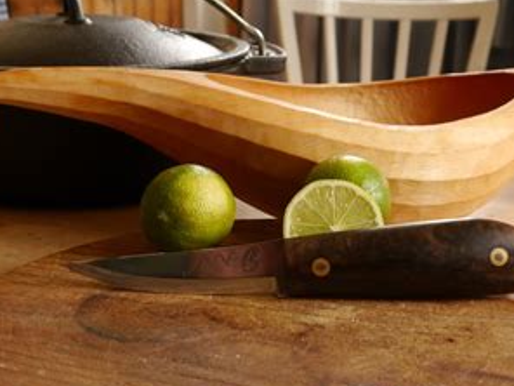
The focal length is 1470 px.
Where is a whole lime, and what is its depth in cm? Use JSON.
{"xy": [186, 209], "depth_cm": 77.0}
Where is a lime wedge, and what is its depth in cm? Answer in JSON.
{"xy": [330, 209], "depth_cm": 77.1}
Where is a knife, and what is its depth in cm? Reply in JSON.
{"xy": [348, 265], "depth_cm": 73.3}
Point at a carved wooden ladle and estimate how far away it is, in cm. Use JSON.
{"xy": [365, 122], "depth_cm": 82.0}
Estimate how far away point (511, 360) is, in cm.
67.7
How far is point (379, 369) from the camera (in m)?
0.67
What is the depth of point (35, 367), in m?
0.66
